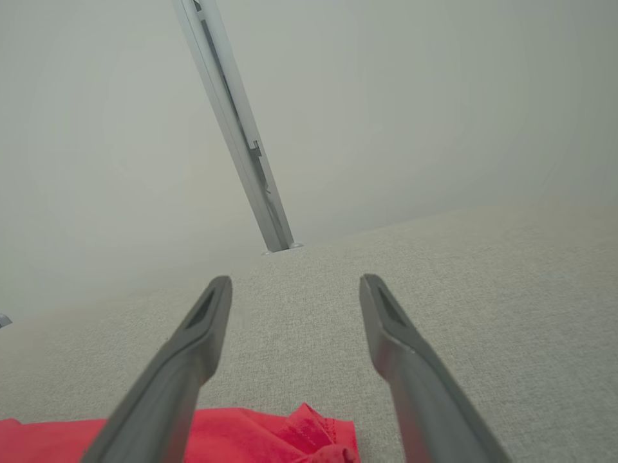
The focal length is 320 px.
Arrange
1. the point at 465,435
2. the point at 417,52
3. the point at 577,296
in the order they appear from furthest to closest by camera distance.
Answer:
the point at 417,52
the point at 577,296
the point at 465,435

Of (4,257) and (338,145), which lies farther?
(4,257)

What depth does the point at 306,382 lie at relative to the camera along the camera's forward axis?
0.812 ft

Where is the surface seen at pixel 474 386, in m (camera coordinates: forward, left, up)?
(0.215, -0.110, -0.103)

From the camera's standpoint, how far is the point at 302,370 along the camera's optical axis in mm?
257

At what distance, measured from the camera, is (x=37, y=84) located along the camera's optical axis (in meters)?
0.628

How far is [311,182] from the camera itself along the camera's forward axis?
0.706 m

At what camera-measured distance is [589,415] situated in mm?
179

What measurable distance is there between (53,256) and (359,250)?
34.38 inches

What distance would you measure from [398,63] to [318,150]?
0.218 m

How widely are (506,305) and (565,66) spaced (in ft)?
1.844

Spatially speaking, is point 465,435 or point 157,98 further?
point 157,98

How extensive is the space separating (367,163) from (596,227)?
415 mm

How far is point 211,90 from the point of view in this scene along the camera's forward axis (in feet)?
2.066

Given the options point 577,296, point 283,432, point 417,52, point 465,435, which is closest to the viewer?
point 465,435

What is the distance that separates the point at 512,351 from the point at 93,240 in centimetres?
91.1

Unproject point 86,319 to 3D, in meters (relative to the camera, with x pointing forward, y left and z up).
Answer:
(0.458, 0.339, -0.135)

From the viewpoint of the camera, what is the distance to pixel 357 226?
2.437 ft

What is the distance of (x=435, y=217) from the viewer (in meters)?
0.442

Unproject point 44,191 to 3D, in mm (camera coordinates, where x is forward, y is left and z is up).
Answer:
(735, 659, 99)

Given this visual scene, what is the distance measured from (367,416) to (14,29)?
3.013 feet

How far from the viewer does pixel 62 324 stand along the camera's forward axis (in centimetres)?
46.4
